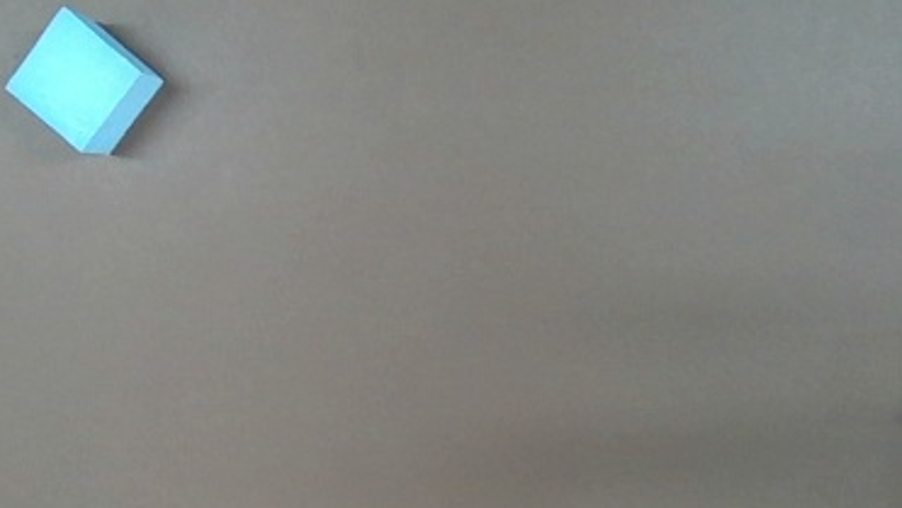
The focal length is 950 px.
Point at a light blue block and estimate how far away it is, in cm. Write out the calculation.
Pixel: (81, 81)
Edges: (35, 47), (132, 120)
Span in the image = sqrt((132 - 35)^2 + (120 - 47)^2) = 121 px
Actual span: about 7.0 cm
Distance = focal length * actual span / span in the image = 950 * 7.0 / 121 = 55.0 cm
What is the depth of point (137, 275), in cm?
64.0
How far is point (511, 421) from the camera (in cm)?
64.7
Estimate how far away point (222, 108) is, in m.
0.61
